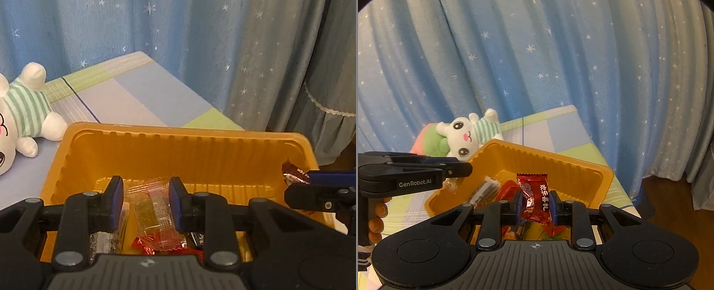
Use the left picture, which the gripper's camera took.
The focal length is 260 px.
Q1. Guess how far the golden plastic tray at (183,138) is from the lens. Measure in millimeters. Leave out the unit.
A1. 279

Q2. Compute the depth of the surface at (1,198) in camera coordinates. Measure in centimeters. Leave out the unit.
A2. 27.2

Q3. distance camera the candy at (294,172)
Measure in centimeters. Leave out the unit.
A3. 18.7

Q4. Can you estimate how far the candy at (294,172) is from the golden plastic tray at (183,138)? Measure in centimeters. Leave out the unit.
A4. 12.7

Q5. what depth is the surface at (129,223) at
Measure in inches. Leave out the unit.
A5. 10.8

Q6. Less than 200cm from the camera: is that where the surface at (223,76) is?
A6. yep

